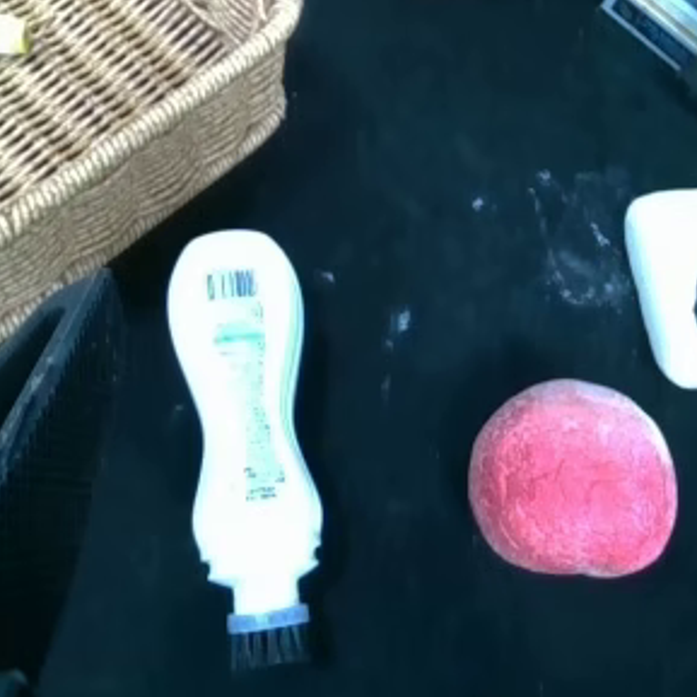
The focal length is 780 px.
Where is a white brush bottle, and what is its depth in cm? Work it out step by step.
Position in the image: (242, 423)
Endpoints: (227, 230), (265, 631)
Apparent size = sqrt((265 - 227)**2 + (631 - 230)**2) = 403 px
Real size ~ 13.7 cm
Depth = focal length * real size / apparent size = 780 * 13.7 / 403 = 26.5 cm
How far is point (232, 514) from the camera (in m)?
0.249
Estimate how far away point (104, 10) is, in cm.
34.5
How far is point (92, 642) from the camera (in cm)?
26.1
